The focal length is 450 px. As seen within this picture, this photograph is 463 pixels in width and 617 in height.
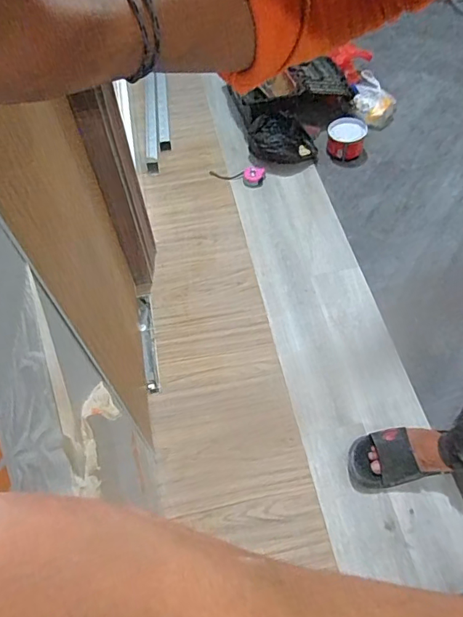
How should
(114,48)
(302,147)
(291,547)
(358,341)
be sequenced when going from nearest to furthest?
(114,48) < (291,547) < (358,341) < (302,147)

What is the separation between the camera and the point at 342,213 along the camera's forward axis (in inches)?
55.90

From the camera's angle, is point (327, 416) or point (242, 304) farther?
point (242, 304)

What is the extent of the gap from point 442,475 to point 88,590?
3.519ft

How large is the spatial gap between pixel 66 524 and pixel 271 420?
3.309 ft

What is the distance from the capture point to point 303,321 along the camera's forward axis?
121.8 centimetres

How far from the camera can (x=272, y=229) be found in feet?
4.573

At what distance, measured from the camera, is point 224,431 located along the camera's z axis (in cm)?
106.0

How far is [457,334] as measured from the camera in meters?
1.191

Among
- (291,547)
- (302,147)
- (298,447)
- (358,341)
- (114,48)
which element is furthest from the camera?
(302,147)

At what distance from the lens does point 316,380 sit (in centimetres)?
112.9

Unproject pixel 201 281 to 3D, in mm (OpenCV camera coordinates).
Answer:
(-86, -77, 1300)

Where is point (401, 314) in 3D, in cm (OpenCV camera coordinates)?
(46.4, 1.6, 122.9)

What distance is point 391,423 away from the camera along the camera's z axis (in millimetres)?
1059

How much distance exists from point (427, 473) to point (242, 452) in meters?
0.403

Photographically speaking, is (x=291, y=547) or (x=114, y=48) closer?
(x=114, y=48)

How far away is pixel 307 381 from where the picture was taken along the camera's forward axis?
1127 mm

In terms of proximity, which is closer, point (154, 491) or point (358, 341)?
point (154, 491)

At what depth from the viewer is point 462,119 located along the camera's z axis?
167.0 cm

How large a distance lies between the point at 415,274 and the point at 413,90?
872 mm

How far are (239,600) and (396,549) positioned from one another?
38.68 inches

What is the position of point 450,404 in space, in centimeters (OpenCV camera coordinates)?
(52.0, 22.9, 106.7)

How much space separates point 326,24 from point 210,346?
37.05 inches
